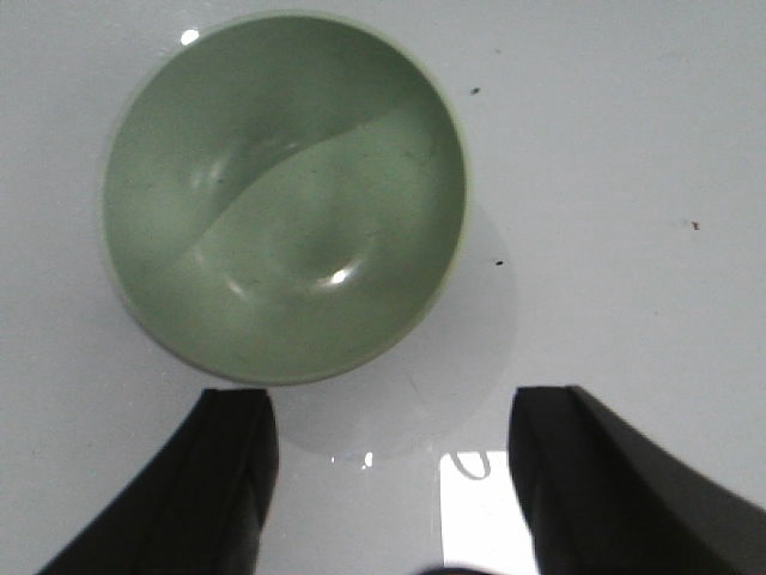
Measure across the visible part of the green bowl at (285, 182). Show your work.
Actual size ≈ 13.6 cm
Edges: (103, 199), (464, 199)
Size in the image = 464 - 103 = 361 px
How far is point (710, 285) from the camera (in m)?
0.266
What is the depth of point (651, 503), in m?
0.077
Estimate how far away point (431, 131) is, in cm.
23.2
